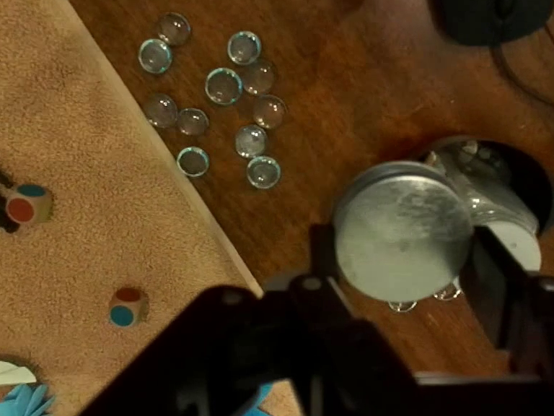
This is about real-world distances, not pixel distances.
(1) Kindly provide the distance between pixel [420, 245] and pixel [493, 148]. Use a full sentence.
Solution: Pixel [420, 245] and pixel [493, 148] sit about 17.4 centimeters from each other.
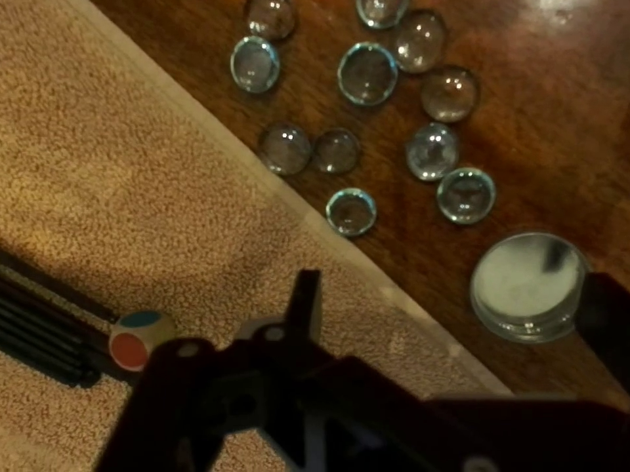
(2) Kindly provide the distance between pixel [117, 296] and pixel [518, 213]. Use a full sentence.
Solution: Pixel [117, 296] and pixel [518, 213] sit about 17.3 centimeters from each other.
